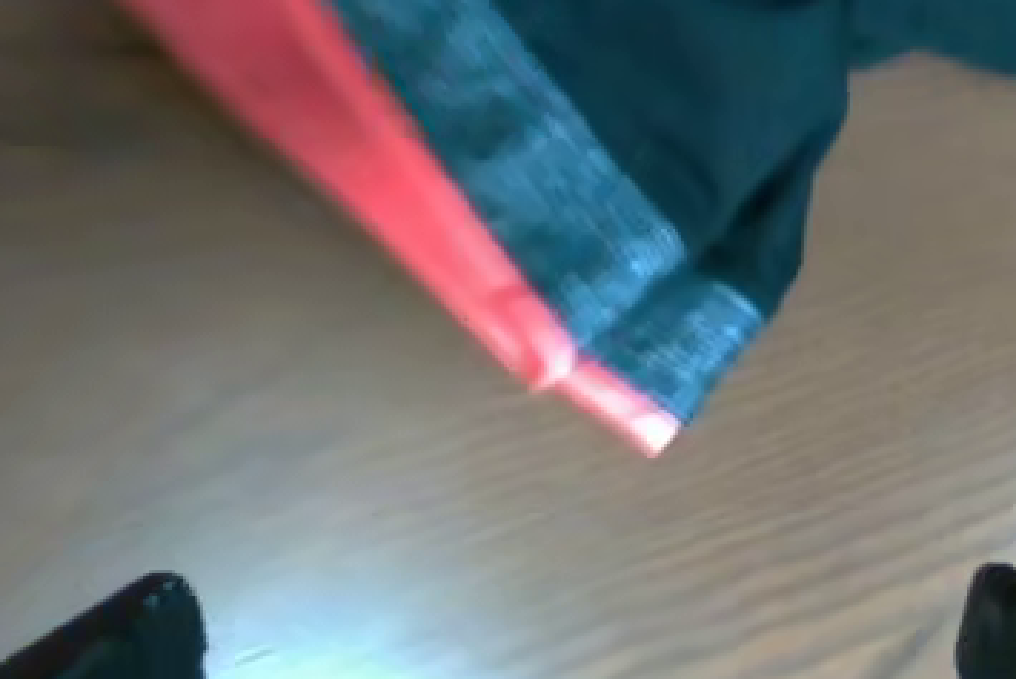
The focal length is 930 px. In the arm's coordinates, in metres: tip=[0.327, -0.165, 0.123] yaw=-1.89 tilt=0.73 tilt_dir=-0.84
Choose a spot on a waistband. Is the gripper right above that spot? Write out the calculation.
Waistband: at (410, 87)
Spot straight below the gripper: (323, 515)
Gap right in the picture ≈ 0.015 m
Gap up in the picture ≈ 0.104 m
Picture right, in the arm's axes = (cos(yaw), sin(yaw)) = (cos(-1.89), sin(-1.89)) = (-0.314, -0.949)
Picture up, in the arm's axes = (-sin(yaw), cos(yaw)) = (0.949, -0.314)
Move = gap right · picture right + gap up · picture up = 0.015 · (-0.314, -0.949) + 0.104 · (0.949, -0.314) = (0.094, -0.047) m
New position = tip + move = (0.327, -0.165) + (0.094, -0.047) = (0.421, -0.212) m
Distance to move = √(0.094² + (-0.047)²) = 0.105 m
Lined up (within 0.02 m)? 0.105 ≥ 0.02, so no
